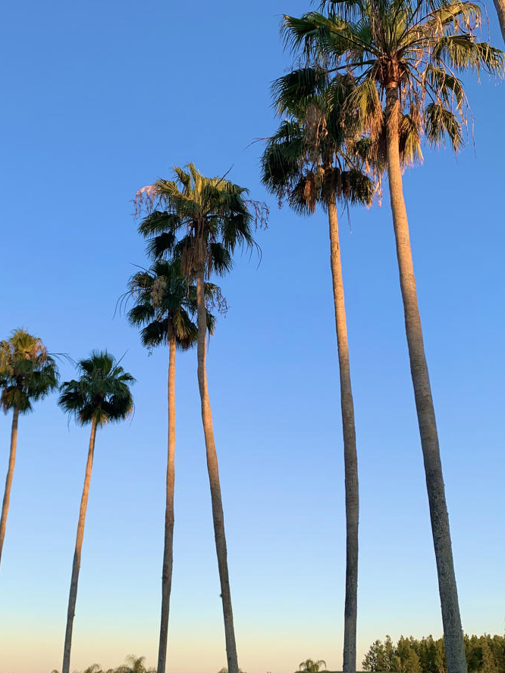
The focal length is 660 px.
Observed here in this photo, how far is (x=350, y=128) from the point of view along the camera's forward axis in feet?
60.6

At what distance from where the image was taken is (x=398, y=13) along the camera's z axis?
1723cm

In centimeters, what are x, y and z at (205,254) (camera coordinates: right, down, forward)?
(-176, -298, 2438)

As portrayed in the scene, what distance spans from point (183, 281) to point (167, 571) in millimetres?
11758

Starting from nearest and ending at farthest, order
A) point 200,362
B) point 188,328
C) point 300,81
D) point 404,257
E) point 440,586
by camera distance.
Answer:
point 440,586 < point 404,257 < point 300,81 < point 200,362 < point 188,328

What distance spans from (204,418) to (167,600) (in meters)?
7.32

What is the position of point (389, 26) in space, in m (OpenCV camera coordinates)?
(3.35, -7.67, 17.08)

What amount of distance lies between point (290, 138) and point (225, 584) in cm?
1440

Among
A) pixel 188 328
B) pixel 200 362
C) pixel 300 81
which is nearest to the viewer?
pixel 300 81

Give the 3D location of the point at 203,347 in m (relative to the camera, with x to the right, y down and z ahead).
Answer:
(-1.73, 0.41, 23.17)

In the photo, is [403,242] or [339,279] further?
[339,279]

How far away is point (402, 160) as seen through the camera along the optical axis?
61.2 ft

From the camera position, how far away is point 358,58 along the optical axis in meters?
17.7

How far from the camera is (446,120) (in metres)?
18.6

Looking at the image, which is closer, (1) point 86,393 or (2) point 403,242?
(2) point 403,242

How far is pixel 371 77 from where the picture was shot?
17.6m

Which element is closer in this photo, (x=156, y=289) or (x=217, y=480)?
(x=217, y=480)

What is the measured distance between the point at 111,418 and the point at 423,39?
23270mm

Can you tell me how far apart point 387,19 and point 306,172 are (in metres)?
5.88

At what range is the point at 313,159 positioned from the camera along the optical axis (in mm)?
21717

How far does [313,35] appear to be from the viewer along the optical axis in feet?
58.4

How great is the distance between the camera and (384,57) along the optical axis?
56.9 ft

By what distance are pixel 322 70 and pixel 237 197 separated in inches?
305
